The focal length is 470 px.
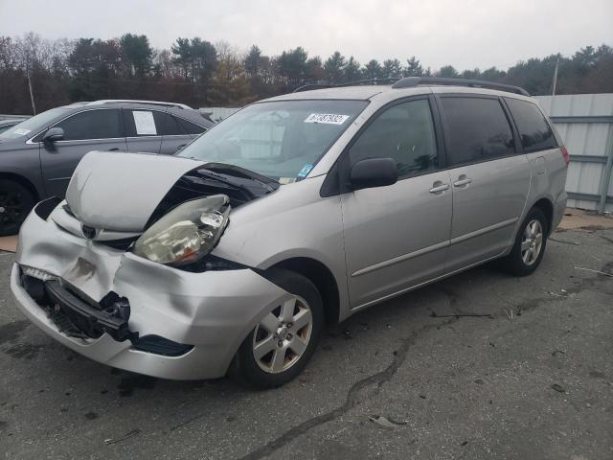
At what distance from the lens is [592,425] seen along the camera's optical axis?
2.44 metres

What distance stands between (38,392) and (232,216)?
4.81 ft

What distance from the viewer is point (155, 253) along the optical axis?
2.30 m

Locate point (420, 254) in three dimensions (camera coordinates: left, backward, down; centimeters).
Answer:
(-82, -336, 17)

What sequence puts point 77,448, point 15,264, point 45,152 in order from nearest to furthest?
point 77,448 < point 15,264 < point 45,152

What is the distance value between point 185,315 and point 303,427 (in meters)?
0.82

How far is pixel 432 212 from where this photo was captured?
335cm

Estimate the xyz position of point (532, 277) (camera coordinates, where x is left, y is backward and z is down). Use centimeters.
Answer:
(-225, -468, 47)

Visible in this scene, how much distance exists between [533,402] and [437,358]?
2.04 ft

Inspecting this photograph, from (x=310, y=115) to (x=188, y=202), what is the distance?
1.24 metres

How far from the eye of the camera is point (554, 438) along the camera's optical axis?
7.65 ft

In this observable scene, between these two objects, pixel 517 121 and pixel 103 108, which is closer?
pixel 517 121

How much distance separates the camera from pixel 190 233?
2301 mm

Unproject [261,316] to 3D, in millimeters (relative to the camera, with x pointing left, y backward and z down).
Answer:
(233, -2404, 443)

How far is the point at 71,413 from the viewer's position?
7.94 feet

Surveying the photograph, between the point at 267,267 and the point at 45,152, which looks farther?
the point at 45,152

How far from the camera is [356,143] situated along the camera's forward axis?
9.87 feet

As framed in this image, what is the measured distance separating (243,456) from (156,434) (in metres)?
0.46

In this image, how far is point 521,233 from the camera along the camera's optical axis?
4391 mm

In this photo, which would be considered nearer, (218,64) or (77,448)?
(77,448)

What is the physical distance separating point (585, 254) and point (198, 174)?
4.86 m

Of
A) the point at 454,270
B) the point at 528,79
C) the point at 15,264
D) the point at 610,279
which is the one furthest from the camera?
the point at 528,79

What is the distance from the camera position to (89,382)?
2682 millimetres
